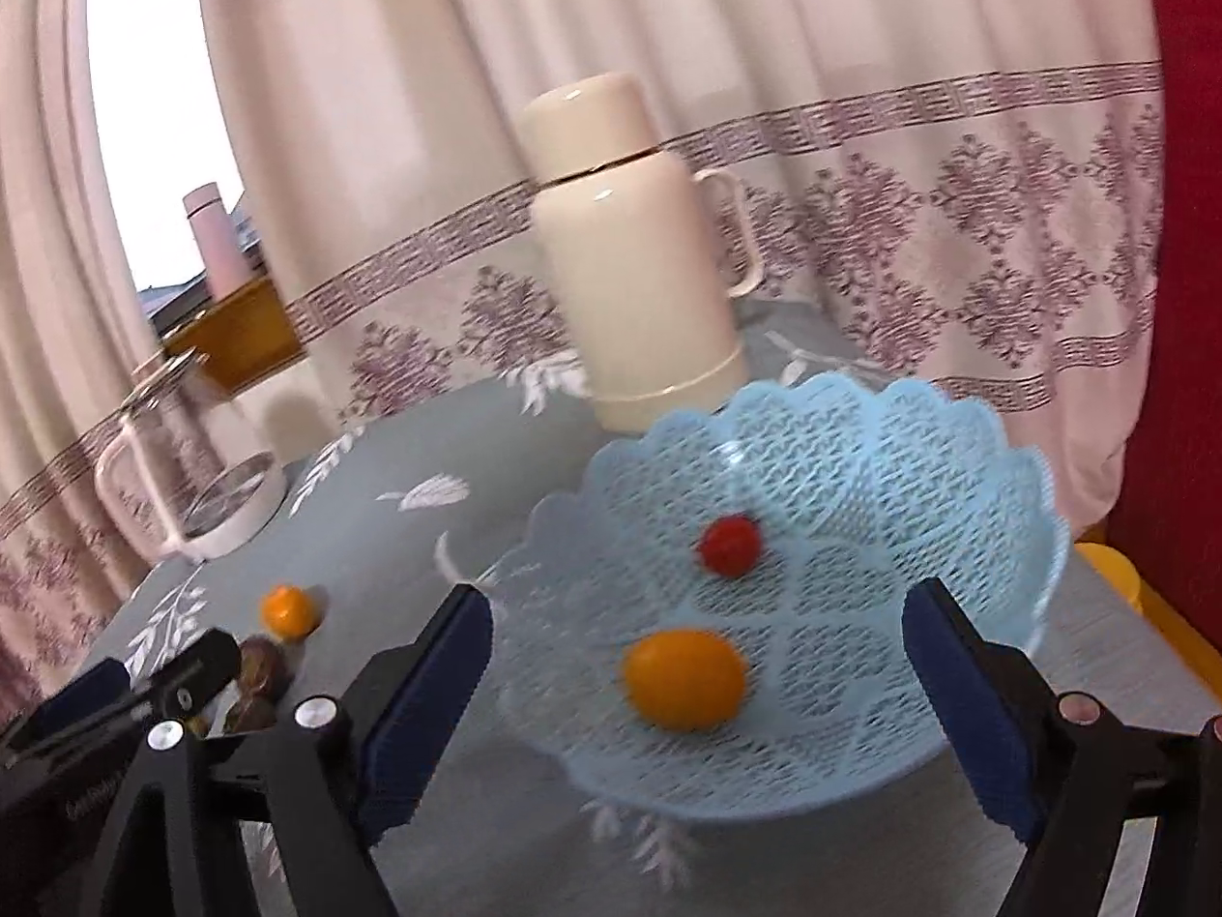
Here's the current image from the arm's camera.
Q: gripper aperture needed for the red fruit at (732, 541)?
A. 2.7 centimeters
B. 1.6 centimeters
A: A
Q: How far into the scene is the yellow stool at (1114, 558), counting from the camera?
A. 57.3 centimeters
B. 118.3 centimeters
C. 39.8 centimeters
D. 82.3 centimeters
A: D
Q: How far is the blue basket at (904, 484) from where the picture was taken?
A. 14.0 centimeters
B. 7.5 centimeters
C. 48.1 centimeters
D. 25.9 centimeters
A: D
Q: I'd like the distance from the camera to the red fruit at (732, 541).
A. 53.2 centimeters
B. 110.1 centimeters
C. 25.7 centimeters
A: C
